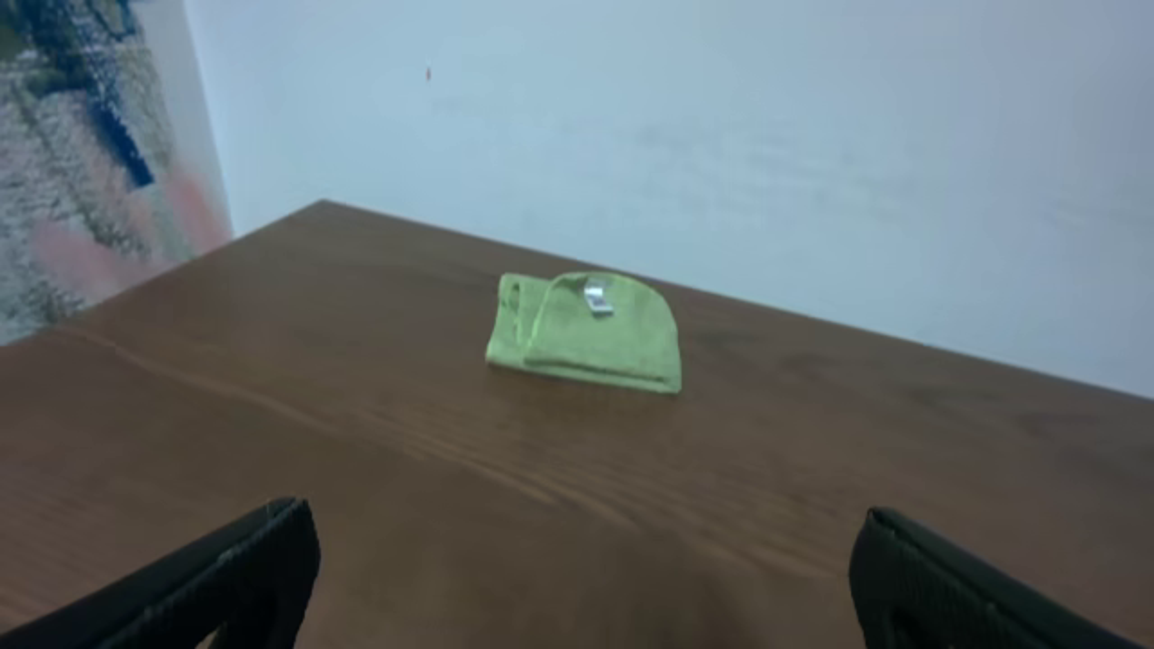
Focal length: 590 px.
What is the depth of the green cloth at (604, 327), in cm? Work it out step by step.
Actual size ≈ 15.7 cm
Edges: (498, 311), (676, 339)
Apparent size = √((676 − 498)² + (339 − 311)²) = 180 px
Depth = focal length × actual size / apparent size = 590 × 15.7 / 180 = 51.5 cm
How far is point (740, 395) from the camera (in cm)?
50.1
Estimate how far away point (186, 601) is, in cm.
6.6
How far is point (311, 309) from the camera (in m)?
0.55
